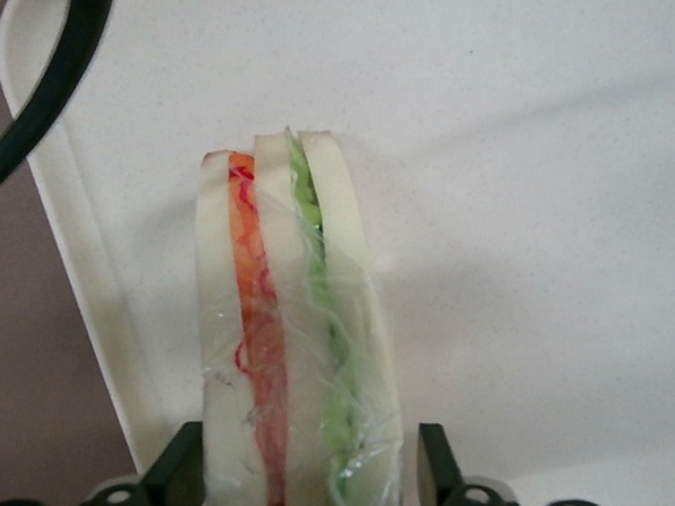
What depth would a depth sensor at the camera report for the cream tray at (562, 154) in cm? around 17.4 centimetres
What depth would a depth sensor at the camera report for the sandwich at (285, 351) in cm? around 13.1 centimetres
What depth would a depth sensor at the camera report for the spot at pixel (523, 128) in cm? around 17.5 centimetres
What depth would a depth sensor at the camera report for the spot at pixel (539, 331) in cm? around 18.4 centimetres
What depth would a depth sensor at the camera report for the spot at pixel (394, 80) in cm? around 17.7 centimetres
What depth would a depth sensor at the camera report for the spot at pixel (602, 463) in cm? around 18.9 centimetres
Please report the distance between the lens and the spot at pixel (355, 28). Report lengths in cm. around 17.6 centimetres
Taking 10 centimetres as the threshold, is the spot at pixel (93, 161) beyond it from the camera? Return a boolean. true
